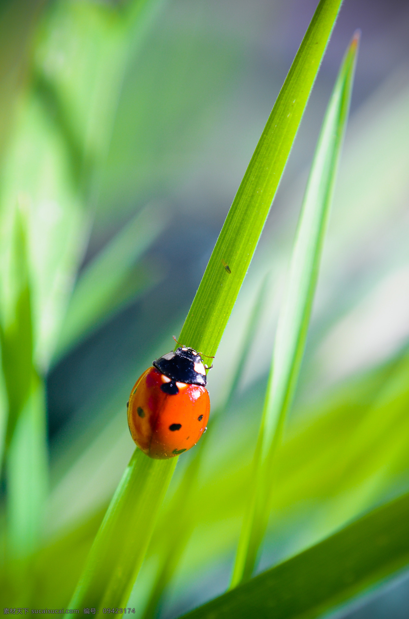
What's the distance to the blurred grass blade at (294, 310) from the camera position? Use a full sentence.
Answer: Measured from the camera, the blurred grass blade at (294, 310) is 0.027 m away.
